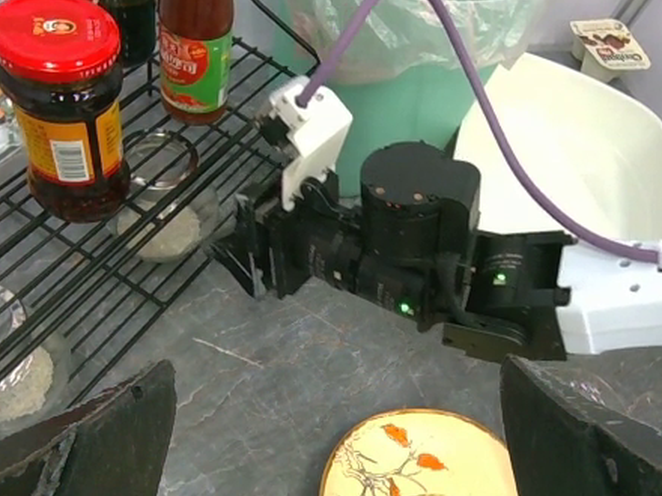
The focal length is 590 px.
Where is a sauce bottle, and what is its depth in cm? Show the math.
Pixel: (196, 12)
Endpoints: (160, 29), (230, 29)
Size in the image = 230 - 160 = 70 px
True size ≈ 4.9 cm
Depth = focal length * true size / size in the image = 590 * 4.9 / 70 = 41.3 cm
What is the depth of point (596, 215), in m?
0.759
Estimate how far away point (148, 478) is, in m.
0.128
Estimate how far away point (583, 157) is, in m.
0.806
